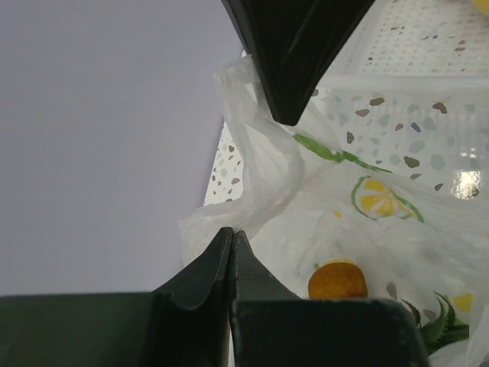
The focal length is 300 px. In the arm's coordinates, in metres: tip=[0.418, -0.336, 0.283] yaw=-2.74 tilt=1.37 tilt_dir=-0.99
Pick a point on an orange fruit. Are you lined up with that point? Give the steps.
Orange fruit: at (337, 280)
Going straight down, the gripper lands at: (400, 286)
Offset right in the image ≈ -0.057 m
Offset up in the image ≈ 0.010 m
Image right, in the arm's axes = (cos(yaw), sin(yaw)) = (cos(-2.74), sin(-2.74)) = (-0.920, -0.391)
Image up, in the arm's axes = (-sin(yaw), cos(yaw)) = (0.391, -0.920)
Move = offset right · image right + offset up · image up = -0.057 · (-0.920, -0.391) + 0.010 · (0.391, -0.920) = (0.056, 0.013) m
Goal = tip + move = (0.418, -0.336) + (0.056, 0.013) = (0.474, -0.323) m
Length of the move = √(0.056² + 0.013²) = 0.057 m
Lined up (within 0.02 m)? 0.057 ≥ 0.02, so no
